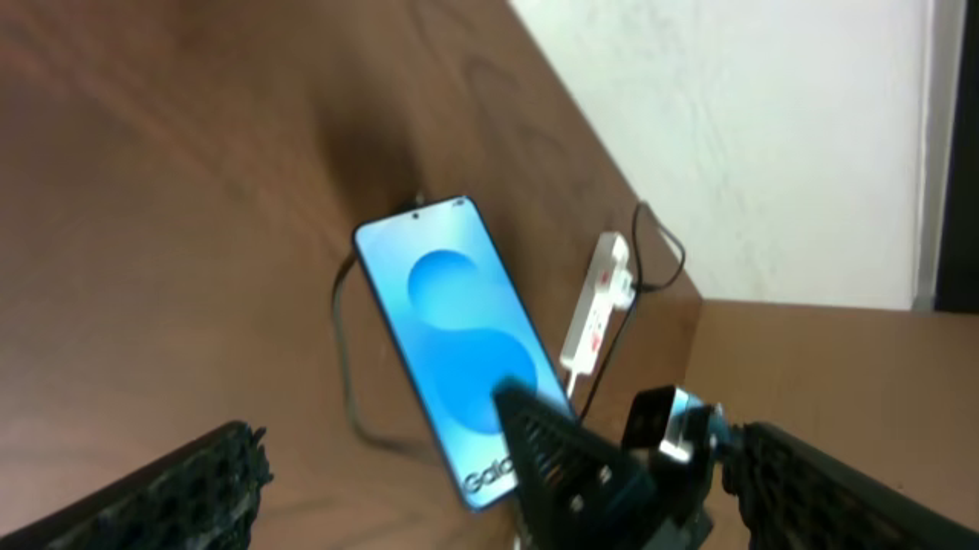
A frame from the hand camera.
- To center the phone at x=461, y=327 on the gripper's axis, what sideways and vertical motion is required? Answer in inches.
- 0.6 in to the left, 2.7 in down.
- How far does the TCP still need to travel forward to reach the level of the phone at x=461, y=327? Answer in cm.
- Approximately 15.2 cm.
